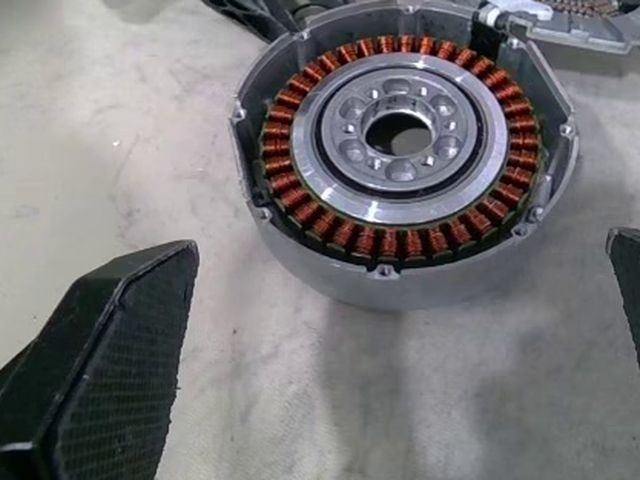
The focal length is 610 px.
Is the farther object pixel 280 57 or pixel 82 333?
pixel 280 57

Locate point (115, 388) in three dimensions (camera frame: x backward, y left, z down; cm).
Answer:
(-7.1, 2.3, 1.7)

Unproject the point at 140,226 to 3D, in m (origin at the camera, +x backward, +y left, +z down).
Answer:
(-0.194, 0.056, -0.004)

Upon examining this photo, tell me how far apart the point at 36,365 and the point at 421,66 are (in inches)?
5.69

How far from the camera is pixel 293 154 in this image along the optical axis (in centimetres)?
16.9

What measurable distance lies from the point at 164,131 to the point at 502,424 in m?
0.142

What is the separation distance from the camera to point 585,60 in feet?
0.664

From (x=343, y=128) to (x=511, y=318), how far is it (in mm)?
71

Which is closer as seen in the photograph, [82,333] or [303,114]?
[82,333]

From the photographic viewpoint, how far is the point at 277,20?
201mm

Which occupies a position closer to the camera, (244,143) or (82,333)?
(82,333)

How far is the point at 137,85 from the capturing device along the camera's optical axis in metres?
0.224

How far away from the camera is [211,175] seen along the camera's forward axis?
0.657 feet

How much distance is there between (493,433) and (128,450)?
0.106 meters

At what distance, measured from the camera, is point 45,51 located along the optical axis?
0.783ft

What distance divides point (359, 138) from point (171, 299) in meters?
0.091

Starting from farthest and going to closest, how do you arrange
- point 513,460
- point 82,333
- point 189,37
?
point 189,37, point 513,460, point 82,333

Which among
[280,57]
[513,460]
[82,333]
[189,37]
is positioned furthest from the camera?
[189,37]

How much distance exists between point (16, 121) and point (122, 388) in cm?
18.4

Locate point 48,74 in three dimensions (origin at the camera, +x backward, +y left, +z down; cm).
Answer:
(-23.2, 10.3, -6.3)

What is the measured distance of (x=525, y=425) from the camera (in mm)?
152

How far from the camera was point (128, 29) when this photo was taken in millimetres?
239

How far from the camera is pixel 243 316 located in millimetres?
176
